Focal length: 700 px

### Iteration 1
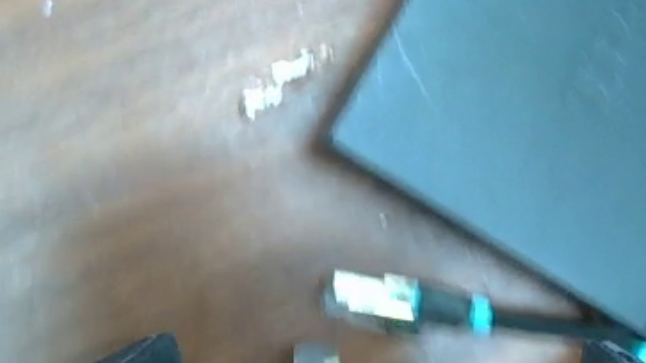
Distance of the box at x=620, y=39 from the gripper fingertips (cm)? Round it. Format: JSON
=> {"estimate_cm": 10}

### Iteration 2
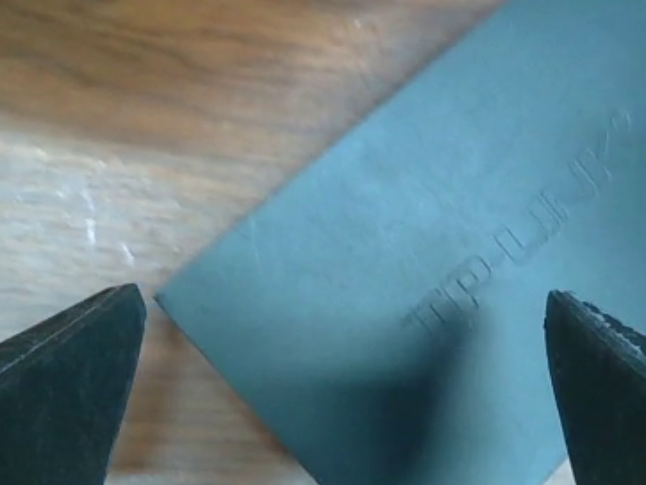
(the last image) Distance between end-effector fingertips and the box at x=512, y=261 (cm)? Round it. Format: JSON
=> {"estimate_cm": 5}

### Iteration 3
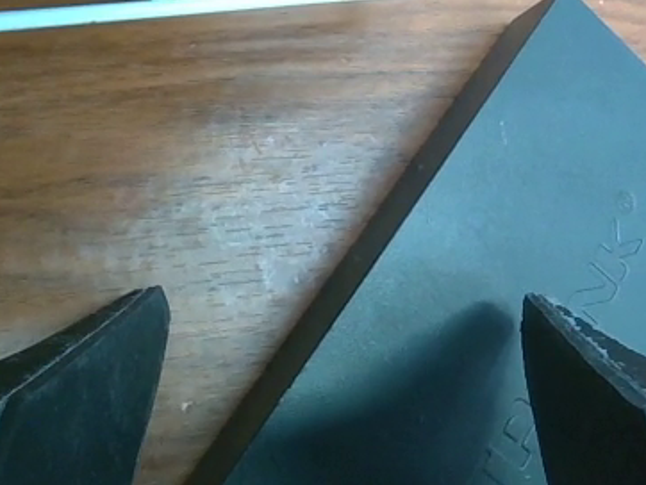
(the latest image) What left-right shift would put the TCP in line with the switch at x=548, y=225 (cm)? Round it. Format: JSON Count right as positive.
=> {"right_cm": 5}

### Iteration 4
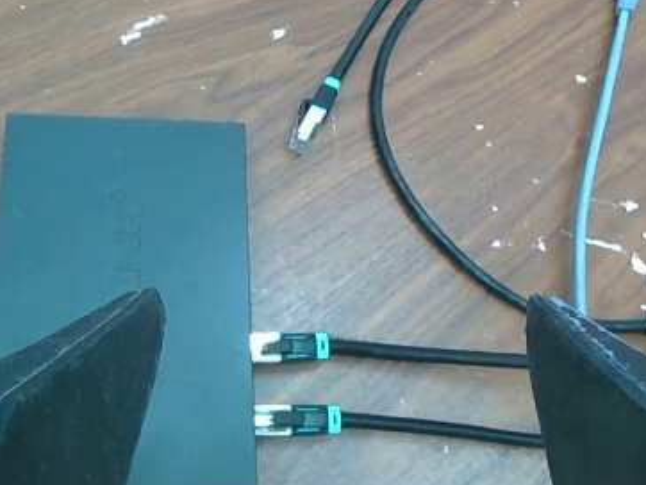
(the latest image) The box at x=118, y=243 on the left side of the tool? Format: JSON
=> {"estimate": true}
